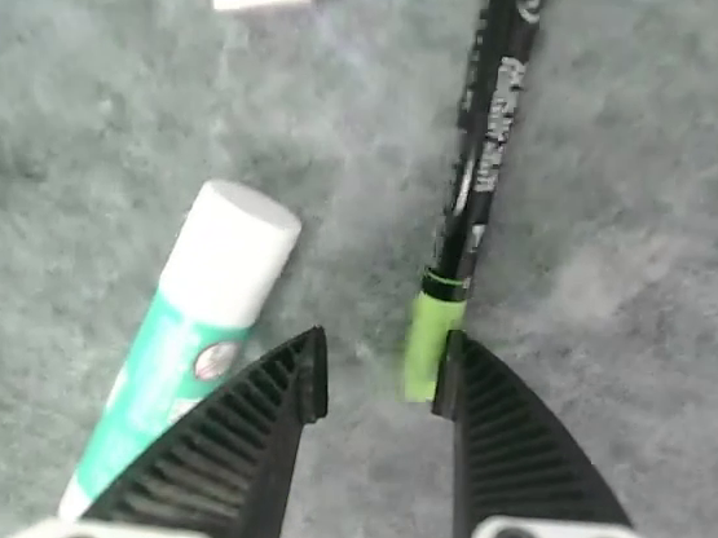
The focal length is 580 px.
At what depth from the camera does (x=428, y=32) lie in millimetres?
109

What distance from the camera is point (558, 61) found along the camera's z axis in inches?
4.32

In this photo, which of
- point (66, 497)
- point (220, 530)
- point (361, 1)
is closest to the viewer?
point (220, 530)

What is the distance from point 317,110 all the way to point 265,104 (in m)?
0.01

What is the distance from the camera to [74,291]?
0.13 metres

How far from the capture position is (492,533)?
74 mm

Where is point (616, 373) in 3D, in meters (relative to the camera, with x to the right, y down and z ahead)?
(0.058, 0.024, 0.131)

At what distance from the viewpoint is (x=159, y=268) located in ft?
0.41

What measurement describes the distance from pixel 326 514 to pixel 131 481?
71 millimetres

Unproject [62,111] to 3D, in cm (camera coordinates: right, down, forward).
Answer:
(-5.8, -3.1, 11.6)

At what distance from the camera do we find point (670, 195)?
0.12 metres

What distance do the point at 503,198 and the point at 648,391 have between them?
0.189 ft

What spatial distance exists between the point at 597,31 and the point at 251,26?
2.55 inches

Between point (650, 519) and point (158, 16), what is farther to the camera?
point (650, 519)

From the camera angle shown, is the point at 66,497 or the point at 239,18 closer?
the point at 239,18

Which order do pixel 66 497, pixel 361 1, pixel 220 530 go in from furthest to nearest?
1. pixel 66 497
2. pixel 361 1
3. pixel 220 530

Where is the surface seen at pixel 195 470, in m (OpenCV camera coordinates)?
(-0.025, 0.031, 0.091)

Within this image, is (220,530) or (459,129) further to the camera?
(459,129)

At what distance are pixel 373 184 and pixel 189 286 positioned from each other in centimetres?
4.1

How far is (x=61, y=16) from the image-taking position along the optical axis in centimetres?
11.0

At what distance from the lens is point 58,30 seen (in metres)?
0.11

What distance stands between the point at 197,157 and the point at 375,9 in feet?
0.15

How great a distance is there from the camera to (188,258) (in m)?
0.11
